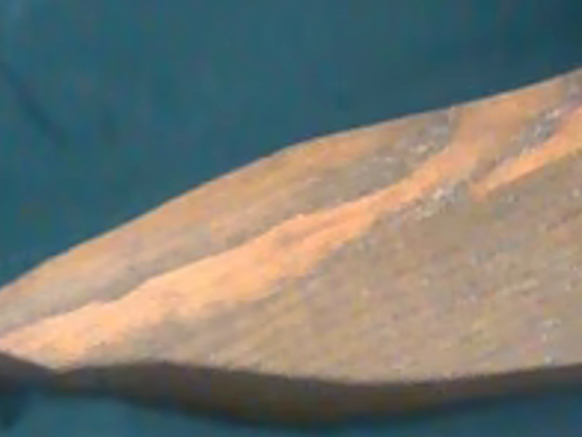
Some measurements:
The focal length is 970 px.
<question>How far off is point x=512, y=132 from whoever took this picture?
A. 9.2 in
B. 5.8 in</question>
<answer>A</answer>
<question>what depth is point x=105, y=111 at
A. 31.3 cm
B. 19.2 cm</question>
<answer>A</answer>
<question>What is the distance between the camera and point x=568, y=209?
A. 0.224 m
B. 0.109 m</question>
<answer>A</answer>
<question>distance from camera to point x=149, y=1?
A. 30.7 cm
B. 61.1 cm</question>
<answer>A</answer>
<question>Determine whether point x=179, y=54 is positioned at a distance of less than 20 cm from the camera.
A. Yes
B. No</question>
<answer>B</answer>
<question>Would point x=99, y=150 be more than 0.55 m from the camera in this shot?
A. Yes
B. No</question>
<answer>B</answer>
